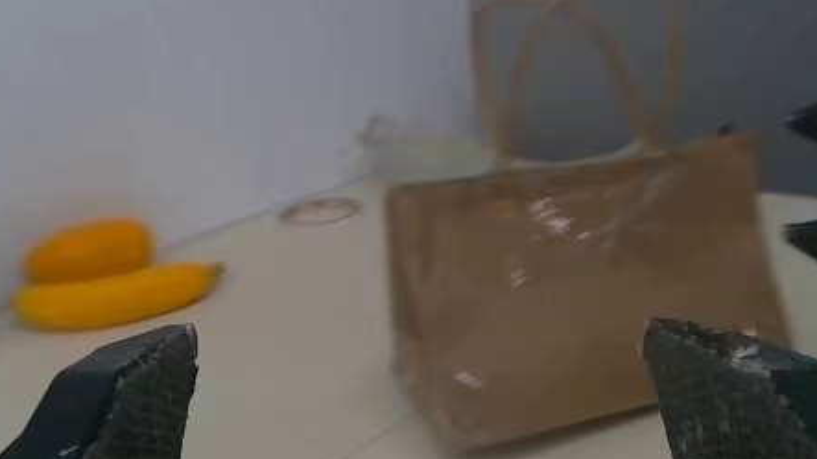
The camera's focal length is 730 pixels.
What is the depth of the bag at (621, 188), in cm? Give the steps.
Actual size: about 19.3 cm
Endpoints: (390, 248), (753, 155)
Apparent size = sqrt((753 - 390)^2 + (248 - 155)^2) = 375 px
Distance = focal length * actual size / apparent size = 730 * 19.3 / 375 = 37.6 cm
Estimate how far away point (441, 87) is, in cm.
90.8
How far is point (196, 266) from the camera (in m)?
0.603
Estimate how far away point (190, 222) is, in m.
0.746
